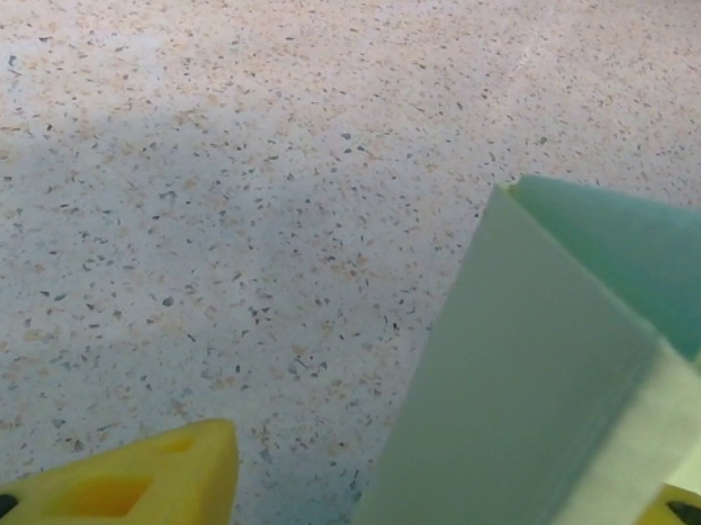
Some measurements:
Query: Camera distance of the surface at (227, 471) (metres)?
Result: 0.087
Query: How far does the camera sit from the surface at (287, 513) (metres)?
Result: 0.139
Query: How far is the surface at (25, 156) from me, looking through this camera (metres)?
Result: 0.175
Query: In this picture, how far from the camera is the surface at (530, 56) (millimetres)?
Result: 311
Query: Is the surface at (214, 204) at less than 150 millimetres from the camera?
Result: No.
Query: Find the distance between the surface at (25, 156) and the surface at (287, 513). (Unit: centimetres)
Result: 15.0
